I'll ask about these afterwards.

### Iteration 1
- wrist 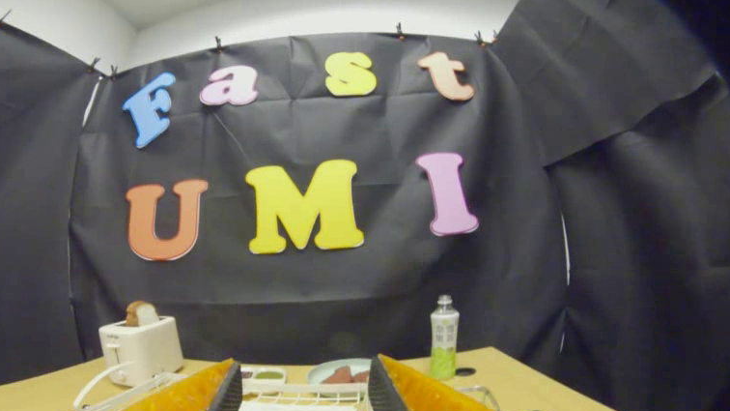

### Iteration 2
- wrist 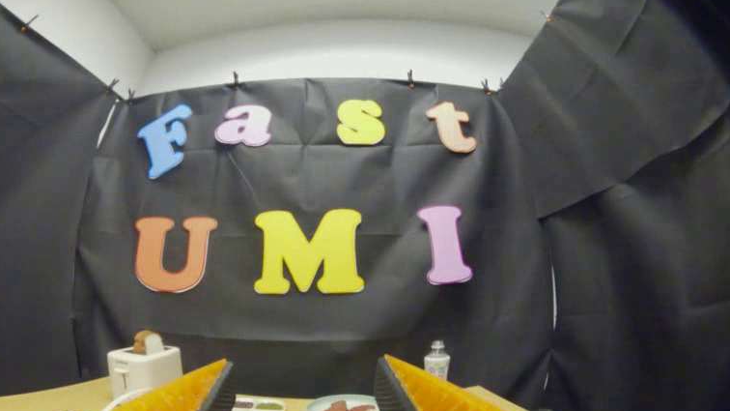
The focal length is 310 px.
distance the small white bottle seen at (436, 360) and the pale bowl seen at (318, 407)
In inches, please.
12.4
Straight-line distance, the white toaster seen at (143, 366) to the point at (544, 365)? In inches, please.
49.4
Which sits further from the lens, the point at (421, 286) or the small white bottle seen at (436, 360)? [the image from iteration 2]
point at (421, 286)
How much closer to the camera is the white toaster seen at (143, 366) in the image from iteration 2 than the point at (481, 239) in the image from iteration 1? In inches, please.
21.0
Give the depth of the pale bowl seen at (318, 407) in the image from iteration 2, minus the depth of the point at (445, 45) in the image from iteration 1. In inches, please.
-23.3
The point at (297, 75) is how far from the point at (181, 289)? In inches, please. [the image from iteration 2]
45.9
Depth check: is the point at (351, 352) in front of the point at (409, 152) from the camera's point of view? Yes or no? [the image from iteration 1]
Yes
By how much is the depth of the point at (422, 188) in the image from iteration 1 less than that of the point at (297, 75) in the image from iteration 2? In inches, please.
13.3
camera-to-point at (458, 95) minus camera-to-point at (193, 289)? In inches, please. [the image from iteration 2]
19.3
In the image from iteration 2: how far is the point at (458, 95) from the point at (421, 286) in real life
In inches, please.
39.2
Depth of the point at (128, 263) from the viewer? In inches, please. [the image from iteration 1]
30.7
